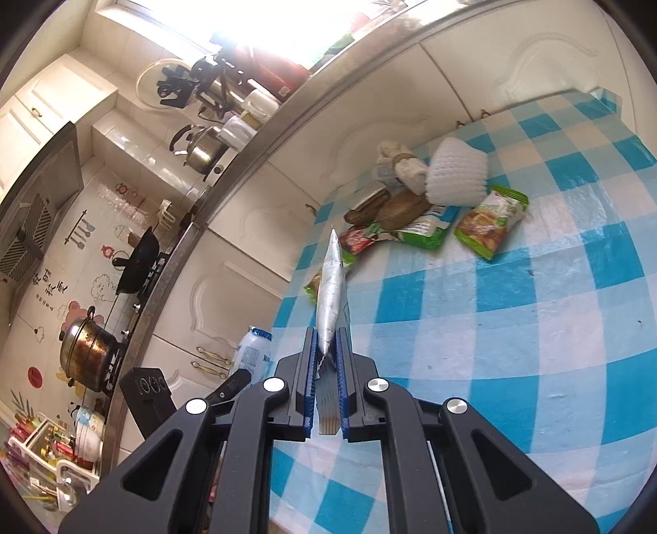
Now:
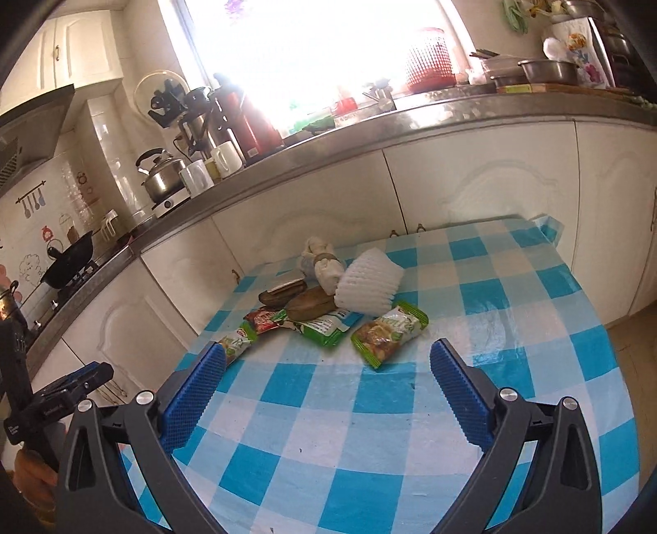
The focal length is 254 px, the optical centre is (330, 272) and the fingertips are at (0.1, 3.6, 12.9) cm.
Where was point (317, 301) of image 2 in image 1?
[408, 204]
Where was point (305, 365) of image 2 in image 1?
[414, 273]
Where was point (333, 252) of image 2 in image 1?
[408, 151]
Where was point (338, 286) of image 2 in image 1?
[427, 182]
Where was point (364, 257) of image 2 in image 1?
[443, 147]
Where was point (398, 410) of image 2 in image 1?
[521, 301]
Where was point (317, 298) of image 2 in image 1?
[406, 201]
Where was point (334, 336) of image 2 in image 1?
[436, 236]
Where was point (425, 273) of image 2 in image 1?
[506, 155]
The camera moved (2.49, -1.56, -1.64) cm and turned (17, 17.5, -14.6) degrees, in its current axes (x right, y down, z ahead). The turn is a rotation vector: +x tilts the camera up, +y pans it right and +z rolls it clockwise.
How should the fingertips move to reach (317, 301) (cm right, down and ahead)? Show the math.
Match in image 1: (408, 204)
Lens distortion: too large to triangulate
Depth by eye ≈ 32.7 cm
Right of the camera = (x − centre x) × depth ÷ focal length = (317 − 330) × 32.7 ÷ 254 = -1.7 cm
Down from the camera = (y − centre y) × depth ÷ focal length = (301 − 272) × 32.7 ÷ 254 = 3.7 cm
From the fingertips = (right, down, depth) − fingertips = (-1.7, 3.7, 32.7) − (0.1, 3.6, 12.9) = (-1.8, 0.1, 19.8) cm
If I closed now, would that point be between the fingertips? no
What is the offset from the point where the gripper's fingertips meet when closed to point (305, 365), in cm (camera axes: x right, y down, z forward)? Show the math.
Match in image 1: (414, 273)
Lens distortion: too large to triangulate
Depth by eye ≈ 27.9 cm
Right of the camera ≈ -2.8 cm
Down from the camera ≈ 10.7 cm
From the fingertips = (right, down, depth) − fingertips = (-2.8, 10.7, 27.9) − (0.1, 3.6, 12.9) = (-2.9, 7.1, 15.0) cm
If I closed now, would that point be between the fingertips? no
